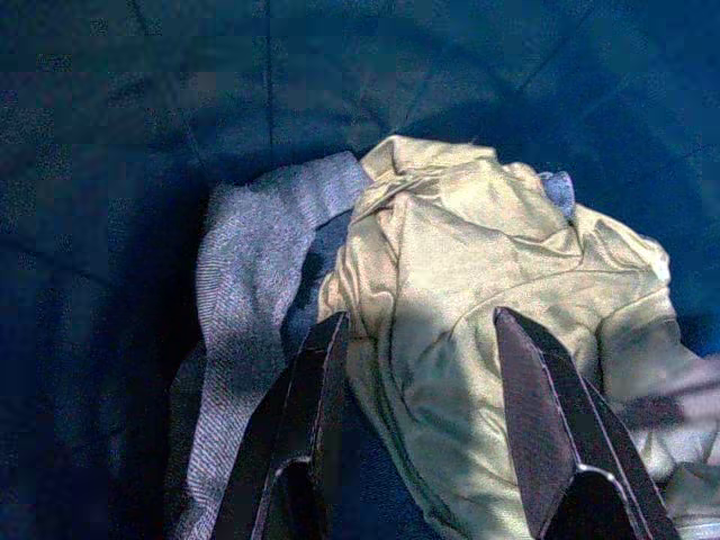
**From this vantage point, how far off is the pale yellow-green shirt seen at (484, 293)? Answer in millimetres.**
roughly 212 mm

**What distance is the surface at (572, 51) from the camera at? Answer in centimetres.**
roughly 21.6 cm

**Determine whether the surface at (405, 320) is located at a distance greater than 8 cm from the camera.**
yes

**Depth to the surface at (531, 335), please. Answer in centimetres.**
roughly 9.4 cm

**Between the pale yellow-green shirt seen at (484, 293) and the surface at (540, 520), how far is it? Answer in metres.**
roughly 0.135 m

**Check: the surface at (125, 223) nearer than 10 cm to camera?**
no

